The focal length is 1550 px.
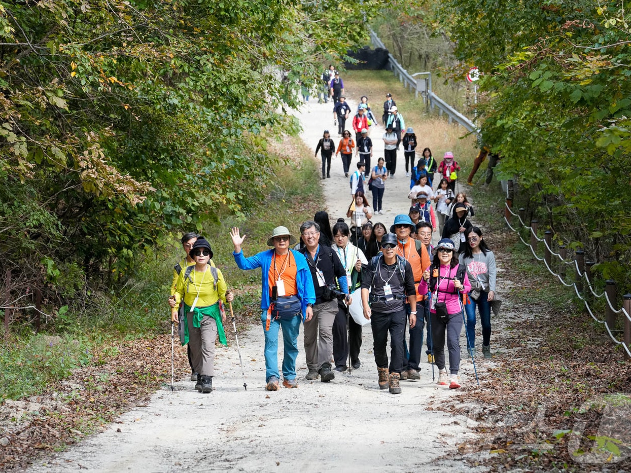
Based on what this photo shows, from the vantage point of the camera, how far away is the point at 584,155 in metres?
19.6

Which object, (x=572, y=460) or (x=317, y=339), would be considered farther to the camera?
(x=317, y=339)

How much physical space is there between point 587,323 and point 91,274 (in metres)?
9.29

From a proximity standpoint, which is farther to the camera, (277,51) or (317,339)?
(277,51)

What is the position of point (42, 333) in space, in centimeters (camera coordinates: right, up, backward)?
(-398, -142, -2252)

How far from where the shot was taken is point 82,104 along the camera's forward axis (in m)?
24.1

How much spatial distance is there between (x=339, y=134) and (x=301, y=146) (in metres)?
3.39

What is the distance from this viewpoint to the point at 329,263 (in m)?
18.6

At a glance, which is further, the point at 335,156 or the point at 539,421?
the point at 335,156

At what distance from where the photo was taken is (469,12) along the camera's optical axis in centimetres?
2938

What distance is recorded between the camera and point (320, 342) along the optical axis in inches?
733

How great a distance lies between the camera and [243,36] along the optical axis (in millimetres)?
26429

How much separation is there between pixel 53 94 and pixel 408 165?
34.5m

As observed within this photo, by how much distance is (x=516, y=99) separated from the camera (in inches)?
966

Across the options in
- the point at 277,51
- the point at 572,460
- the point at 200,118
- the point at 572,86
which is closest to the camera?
the point at 572,460

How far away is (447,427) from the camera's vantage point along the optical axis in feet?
45.8

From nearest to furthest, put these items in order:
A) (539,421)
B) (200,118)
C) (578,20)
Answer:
(539,421) < (578,20) < (200,118)

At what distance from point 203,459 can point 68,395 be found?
421cm

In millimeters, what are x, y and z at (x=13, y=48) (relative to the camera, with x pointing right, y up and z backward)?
(-4348, 2701, -22265)

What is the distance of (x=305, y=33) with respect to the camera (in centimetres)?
4175

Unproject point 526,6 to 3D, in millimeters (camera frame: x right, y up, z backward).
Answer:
(3480, 3785, -25543)

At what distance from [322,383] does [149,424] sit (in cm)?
370

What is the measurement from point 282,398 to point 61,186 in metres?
8.93
